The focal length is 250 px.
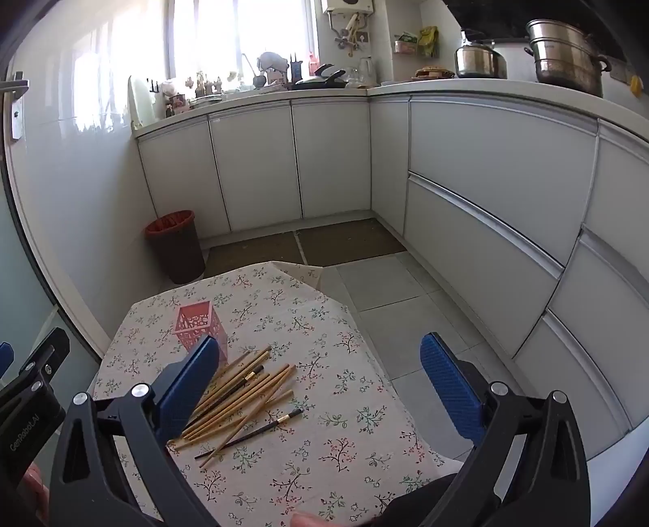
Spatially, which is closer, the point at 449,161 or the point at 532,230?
the point at 532,230

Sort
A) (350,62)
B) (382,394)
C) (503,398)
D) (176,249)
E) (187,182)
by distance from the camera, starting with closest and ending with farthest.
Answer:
(503,398), (382,394), (176,249), (187,182), (350,62)

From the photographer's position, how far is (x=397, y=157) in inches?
38.41

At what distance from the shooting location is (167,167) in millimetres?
1006

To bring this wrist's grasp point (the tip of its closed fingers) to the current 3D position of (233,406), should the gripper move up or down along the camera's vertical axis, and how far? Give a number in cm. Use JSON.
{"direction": "down", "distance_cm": 19.6}

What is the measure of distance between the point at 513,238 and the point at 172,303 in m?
0.898

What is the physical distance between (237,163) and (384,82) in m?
0.978

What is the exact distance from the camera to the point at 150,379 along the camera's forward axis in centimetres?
38.9

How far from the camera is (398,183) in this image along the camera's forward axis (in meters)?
1.036

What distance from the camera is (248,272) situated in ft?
2.130

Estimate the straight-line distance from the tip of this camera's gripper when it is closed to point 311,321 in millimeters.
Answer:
394

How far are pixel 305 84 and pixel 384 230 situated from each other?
0.932 metres

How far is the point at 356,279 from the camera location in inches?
40.48

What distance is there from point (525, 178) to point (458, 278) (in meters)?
0.432

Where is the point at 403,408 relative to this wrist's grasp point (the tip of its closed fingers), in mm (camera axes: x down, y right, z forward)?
(198, 138, 225)

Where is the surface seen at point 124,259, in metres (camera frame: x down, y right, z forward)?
(-0.033, -0.793, 0.784)

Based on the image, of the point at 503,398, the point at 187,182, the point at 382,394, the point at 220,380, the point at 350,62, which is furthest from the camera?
the point at 350,62

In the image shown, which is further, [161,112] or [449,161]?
[161,112]

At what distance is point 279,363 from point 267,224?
1.013m

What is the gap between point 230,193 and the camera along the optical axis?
1.178 m

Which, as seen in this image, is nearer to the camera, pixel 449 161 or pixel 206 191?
pixel 449 161

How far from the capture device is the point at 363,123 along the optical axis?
111.3cm

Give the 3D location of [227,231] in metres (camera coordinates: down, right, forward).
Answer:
(-0.198, -0.508, 1.296)

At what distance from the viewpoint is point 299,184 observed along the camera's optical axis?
4.069ft

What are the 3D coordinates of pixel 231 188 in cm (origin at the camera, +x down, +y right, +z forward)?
(-40.1, -45.0, 116.3)

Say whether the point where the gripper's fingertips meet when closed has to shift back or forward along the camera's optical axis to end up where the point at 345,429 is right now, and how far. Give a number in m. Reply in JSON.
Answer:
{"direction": "forward", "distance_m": 0.189}

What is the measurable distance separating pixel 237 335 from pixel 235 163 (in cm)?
92.3
